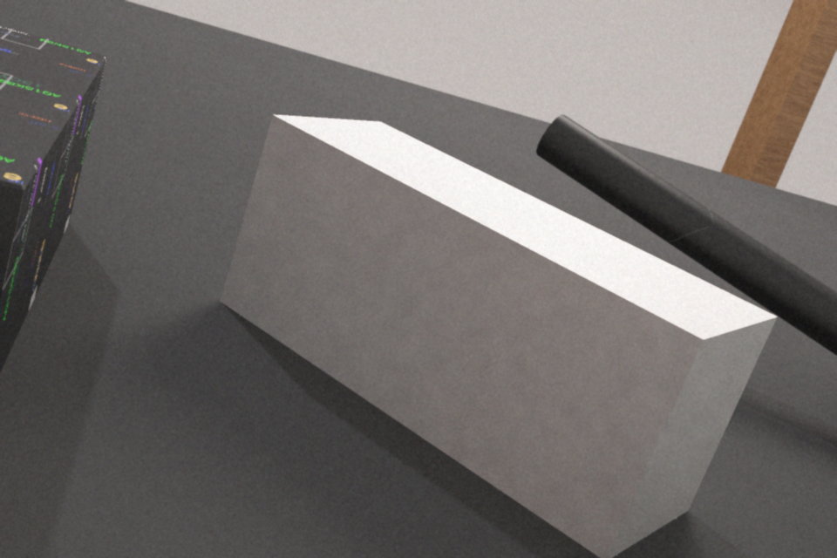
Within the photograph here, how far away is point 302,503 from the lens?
10.85 inches

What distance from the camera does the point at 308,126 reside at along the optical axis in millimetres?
357

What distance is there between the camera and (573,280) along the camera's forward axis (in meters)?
0.296

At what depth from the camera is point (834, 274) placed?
2.526 ft

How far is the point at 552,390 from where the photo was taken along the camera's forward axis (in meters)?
0.303

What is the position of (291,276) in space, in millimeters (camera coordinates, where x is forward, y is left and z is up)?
(357, 41, 1)

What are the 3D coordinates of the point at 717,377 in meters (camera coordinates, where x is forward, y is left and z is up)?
(0.301, -0.082, -0.027)

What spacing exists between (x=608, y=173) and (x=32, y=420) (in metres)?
0.287

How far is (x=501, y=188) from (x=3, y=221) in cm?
17.3

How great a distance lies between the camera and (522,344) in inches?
12.10

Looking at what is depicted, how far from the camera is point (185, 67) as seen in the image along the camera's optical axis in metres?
0.720

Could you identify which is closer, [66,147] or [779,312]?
[66,147]

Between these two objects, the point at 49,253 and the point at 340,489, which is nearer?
the point at 340,489

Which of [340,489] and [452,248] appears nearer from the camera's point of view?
[340,489]

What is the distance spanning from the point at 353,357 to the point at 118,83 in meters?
0.344

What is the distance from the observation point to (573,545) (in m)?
0.299

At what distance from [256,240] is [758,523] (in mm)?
187

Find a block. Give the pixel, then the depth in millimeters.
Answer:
(494, 324), 312 millimeters
